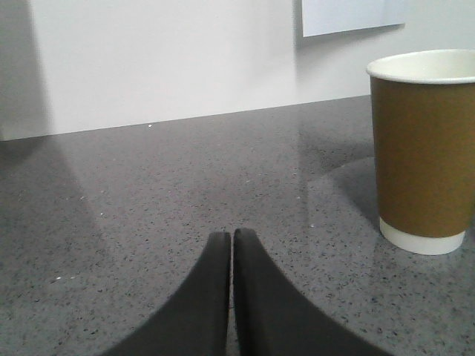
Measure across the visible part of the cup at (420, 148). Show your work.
Actual size ≈ 14.4 cm
Edge pixels: (420, 52), (420, 253)
Apparent size = 253 - 52 = 201 px
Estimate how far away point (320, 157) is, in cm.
41.5
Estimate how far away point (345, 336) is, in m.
0.065
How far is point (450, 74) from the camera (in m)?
0.269
